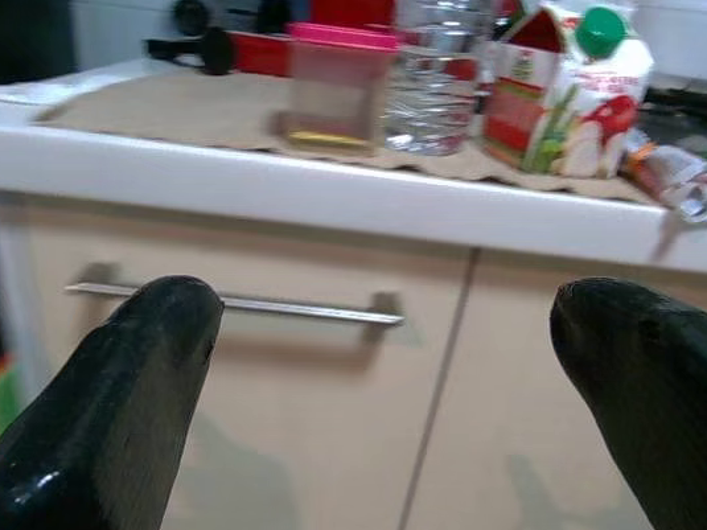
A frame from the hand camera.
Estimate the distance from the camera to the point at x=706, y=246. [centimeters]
31.0
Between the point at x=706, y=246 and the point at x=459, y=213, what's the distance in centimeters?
14.6
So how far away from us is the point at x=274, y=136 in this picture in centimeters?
32.0
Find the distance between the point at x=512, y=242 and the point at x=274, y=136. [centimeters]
15.5
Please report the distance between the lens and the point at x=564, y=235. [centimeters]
30.8
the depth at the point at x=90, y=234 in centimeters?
32.1
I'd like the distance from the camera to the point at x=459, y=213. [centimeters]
30.4
